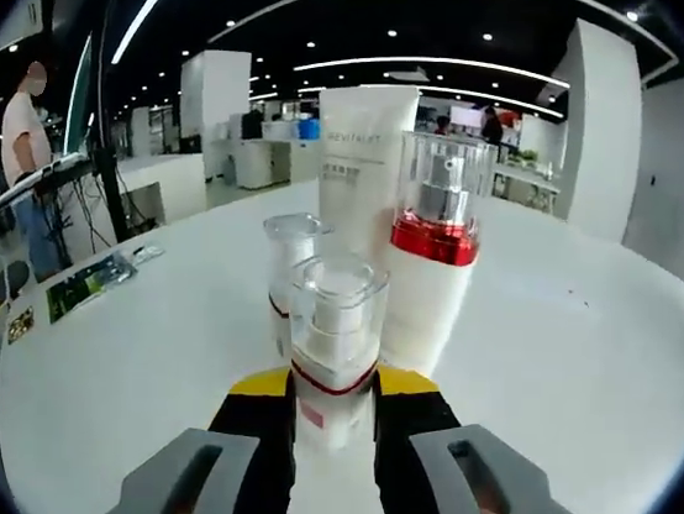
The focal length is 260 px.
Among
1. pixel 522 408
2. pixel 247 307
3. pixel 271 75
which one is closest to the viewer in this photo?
pixel 522 408

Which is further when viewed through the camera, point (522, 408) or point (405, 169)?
point (522, 408)

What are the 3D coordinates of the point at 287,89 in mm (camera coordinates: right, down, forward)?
(-1208, -3777, 4926)

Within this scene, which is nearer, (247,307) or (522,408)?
(522,408)

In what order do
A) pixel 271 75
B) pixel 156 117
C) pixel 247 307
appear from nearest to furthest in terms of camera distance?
pixel 247 307, pixel 156 117, pixel 271 75

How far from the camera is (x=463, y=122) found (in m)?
3.800

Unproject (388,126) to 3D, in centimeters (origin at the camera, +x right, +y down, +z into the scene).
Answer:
(2.1, -5.8, 10.5)

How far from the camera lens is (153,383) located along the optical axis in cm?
14.9

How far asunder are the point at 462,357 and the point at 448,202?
0.164m

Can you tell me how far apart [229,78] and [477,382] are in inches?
200.03

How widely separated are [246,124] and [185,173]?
2055mm

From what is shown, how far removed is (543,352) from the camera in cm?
19.1

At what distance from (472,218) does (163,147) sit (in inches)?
231.69

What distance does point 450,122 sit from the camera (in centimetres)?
387.8

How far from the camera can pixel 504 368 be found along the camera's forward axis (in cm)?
18.2

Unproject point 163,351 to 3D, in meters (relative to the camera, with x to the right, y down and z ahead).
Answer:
(-0.156, 0.084, 0.179)

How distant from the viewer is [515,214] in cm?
61.5

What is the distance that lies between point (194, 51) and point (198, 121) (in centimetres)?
146.1

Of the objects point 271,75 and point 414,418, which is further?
point 271,75

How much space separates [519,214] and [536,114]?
5645mm

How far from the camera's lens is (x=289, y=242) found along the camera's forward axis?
112 millimetres

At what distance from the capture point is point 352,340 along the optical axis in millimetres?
81

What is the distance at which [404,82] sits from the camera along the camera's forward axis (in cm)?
473.5
